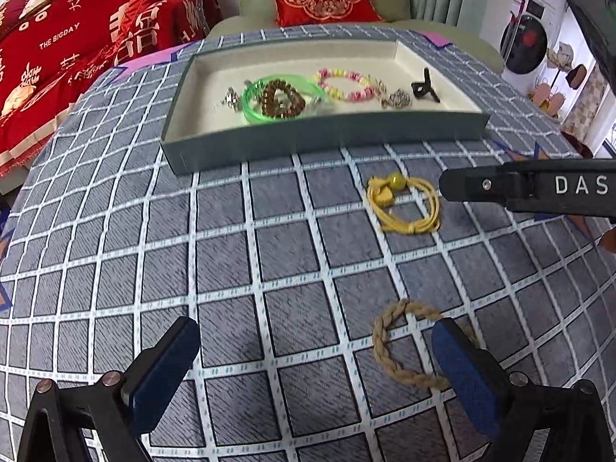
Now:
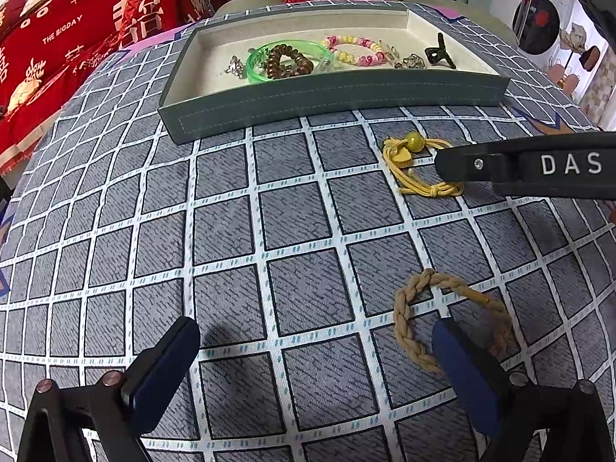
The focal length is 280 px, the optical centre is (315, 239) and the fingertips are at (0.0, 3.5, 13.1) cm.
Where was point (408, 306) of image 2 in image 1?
[385, 331]
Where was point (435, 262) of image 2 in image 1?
[411, 293]
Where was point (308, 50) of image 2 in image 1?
[300, 86]
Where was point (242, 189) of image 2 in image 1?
[239, 224]
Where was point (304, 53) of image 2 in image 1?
[297, 88]
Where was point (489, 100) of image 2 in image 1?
[470, 135]
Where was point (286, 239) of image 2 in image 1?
[279, 272]
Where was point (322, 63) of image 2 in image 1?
[314, 100]
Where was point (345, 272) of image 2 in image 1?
[331, 302]
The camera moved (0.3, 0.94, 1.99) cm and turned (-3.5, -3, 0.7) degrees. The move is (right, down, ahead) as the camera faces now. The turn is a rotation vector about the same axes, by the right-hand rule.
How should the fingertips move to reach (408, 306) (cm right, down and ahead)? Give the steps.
Same point in image 1: (385, 331)
Lens distortion: small
With the camera's turn undone = (385, 331) rotated by (3.5, 3, -0.7) degrees = (400, 313)
Parallax in x = 400 - 408 = -8 px, too small to triangulate
Depth by eye ≈ 11.8 cm
Right of the camera ≈ 4.2 cm
Down from the camera ≈ 3.0 cm
From the fingertips = (right, down, depth) - fingertips = (4.2, 3.0, 11.8) - (0.0, 3.5, 13.1) = (4.2, -0.5, -1.3) cm
If I closed now, would that point be between the fingertips? maybe
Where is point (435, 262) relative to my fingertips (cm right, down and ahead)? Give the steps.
Same point in image 1: (411, 293)
Lens distortion: too large to triangulate
Depth by eye ≈ 13.0 cm
Right of the camera ≈ 6.0 cm
Down from the camera ≈ 1.2 cm
From the fingertips = (right, down, depth) - fingertips = (6.0, 1.2, 13.0) - (0.0, 3.5, 13.1) = (6.0, -2.3, -0.1) cm
If I closed now, would that point be between the fingertips? no
